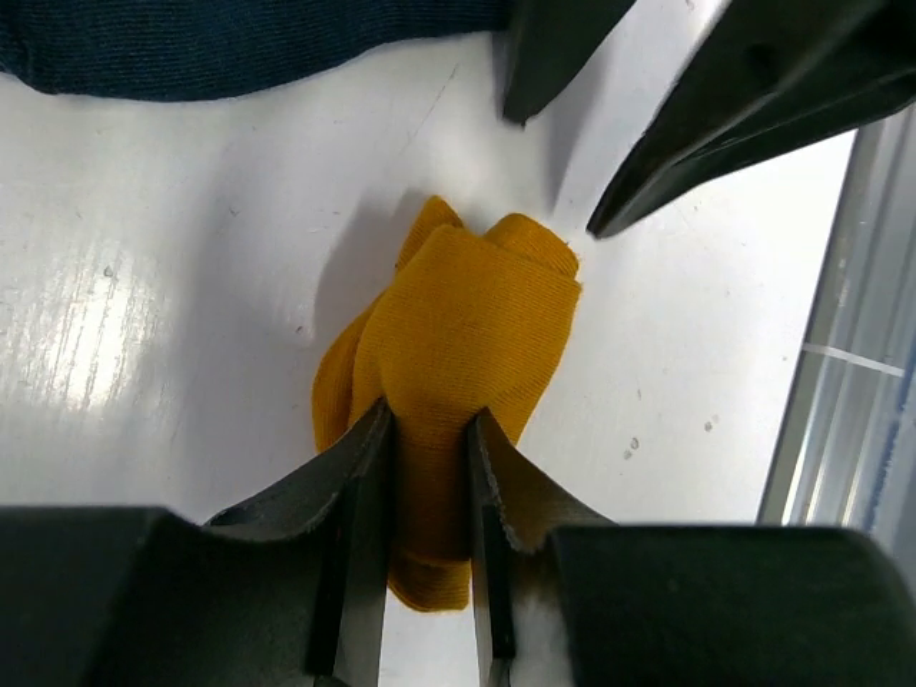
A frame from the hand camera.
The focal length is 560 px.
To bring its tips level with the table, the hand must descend 0.026 metres.
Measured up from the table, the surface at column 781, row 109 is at 0.076 metres.
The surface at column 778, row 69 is 0.099 metres above the table.
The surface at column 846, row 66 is 0.086 metres above the table.
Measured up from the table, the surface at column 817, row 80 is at 0.082 metres.
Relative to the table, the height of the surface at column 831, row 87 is 0.084 metres.
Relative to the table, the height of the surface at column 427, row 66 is 0.000 metres.
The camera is 0.161 metres above the table.
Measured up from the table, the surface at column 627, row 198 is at 0.050 metres.
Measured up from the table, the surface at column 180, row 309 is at 0.000 metres.
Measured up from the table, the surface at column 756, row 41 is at 0.097 metres.
